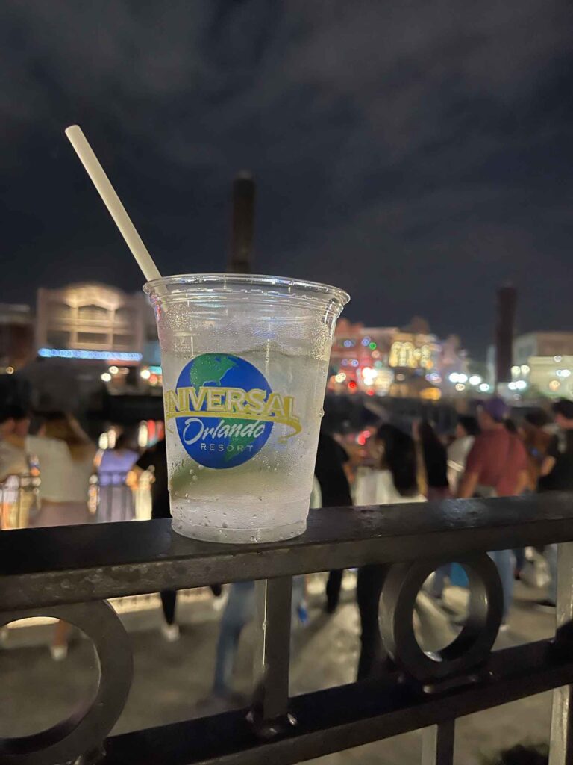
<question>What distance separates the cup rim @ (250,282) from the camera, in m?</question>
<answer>0.368 metres.</answer>
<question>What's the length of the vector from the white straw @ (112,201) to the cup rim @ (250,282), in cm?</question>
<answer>8.8 centimetres.</answer>
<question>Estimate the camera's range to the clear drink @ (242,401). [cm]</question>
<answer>34.7 centimetres.</answer>
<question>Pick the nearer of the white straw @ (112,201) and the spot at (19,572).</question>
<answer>The spot at (19,572).</answer>
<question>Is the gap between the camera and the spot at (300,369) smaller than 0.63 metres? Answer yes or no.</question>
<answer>Yes.</answer>
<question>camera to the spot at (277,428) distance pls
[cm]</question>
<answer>35.4 centimetres.</answer>
